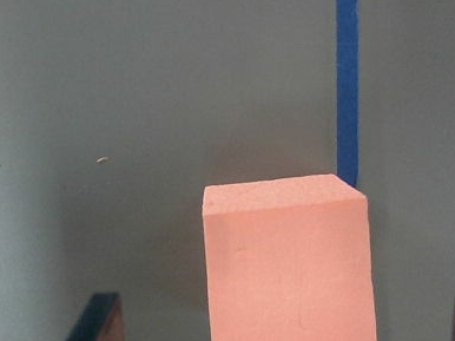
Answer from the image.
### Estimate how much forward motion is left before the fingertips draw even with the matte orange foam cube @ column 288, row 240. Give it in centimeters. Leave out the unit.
3.8

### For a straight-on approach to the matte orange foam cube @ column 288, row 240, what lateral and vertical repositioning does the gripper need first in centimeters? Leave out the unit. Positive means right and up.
0.2, 0.7

